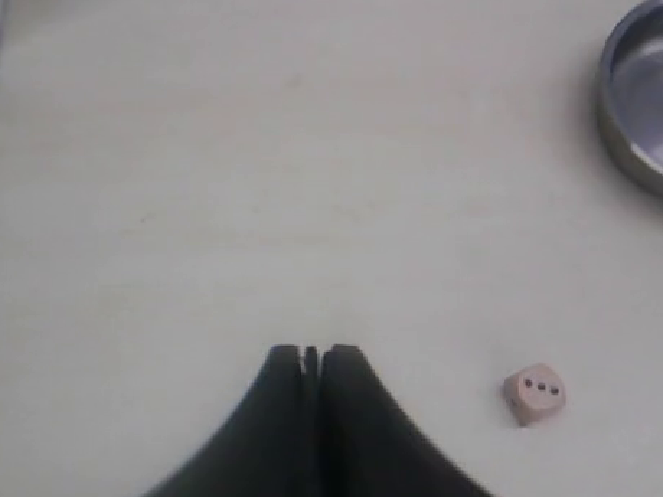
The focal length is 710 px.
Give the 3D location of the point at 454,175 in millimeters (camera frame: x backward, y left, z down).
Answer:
(-547, -95, -57)

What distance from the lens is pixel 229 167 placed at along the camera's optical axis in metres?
0.56

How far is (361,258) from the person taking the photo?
0.52 m

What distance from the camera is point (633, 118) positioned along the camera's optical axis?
1.827 feet

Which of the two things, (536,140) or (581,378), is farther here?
(536,140)

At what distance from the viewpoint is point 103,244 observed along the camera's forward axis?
1.748 ft

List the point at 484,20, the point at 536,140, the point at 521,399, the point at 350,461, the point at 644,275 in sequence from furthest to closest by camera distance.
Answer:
the point at 484,20 → the point at 536,140 → the point at 644,275 → the point at 521,399 → the point at 350,461

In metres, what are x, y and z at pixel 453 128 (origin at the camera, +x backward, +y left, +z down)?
(-0.564, -0.097, -0.095)

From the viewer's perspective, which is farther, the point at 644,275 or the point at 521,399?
the point at 644,275

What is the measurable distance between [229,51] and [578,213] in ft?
1.03

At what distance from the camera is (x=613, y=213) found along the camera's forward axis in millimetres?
529

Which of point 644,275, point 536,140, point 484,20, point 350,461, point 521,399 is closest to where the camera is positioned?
point 350,461

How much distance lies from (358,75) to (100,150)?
0.22m

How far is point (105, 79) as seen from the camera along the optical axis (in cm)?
59.4

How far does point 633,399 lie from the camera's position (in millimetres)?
472

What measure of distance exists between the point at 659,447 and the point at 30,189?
1.590 feet

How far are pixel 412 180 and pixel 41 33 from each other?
1.146 feet

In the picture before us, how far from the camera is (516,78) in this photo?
0.58 meters

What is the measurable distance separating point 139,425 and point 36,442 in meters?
0.07

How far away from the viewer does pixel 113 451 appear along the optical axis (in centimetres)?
46.9

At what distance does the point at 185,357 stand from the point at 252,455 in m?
0.43

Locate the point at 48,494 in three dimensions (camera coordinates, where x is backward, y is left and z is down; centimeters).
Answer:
(-45.9, 18.2, 15.8)

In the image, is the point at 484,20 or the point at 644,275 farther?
the point at 484,20
